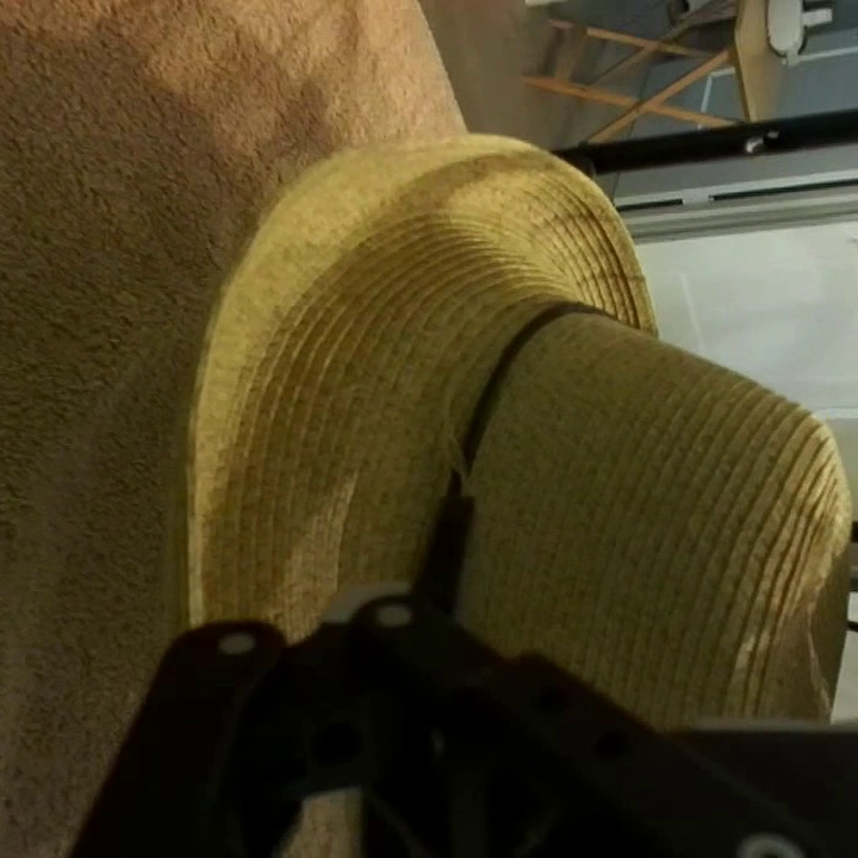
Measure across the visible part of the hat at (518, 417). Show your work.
True size ≈ 16.1 cm
Edges: (205, 348), (846, 490)
Size in pixels = sqrt((846 - 205)^2 + (490 - 348)^2) = 657 px
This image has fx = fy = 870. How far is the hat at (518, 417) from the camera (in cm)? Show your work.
Depth = focal length * true size / size in pixels = 870 * 16.1 / 657 = 21.3 cm
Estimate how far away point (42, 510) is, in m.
0.297
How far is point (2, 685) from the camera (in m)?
0.283
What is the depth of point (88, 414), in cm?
31.4
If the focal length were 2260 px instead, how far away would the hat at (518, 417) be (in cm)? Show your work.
Depth = focal length * true size / size in pixels = 2260 * 16.1 / 657 = 55.4 cm
